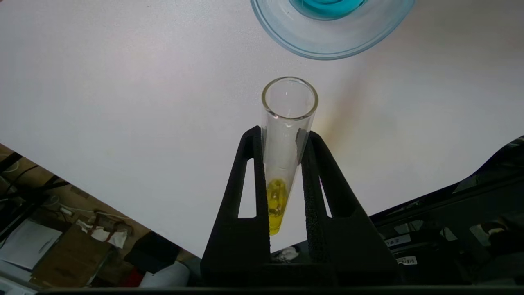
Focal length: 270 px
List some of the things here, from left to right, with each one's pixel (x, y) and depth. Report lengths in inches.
- brown cardboard box: [77, 257], 75.9 in
- black box: [152, 253], 77.6 in
- clear glass bowl: [314, 29], 7.4 in

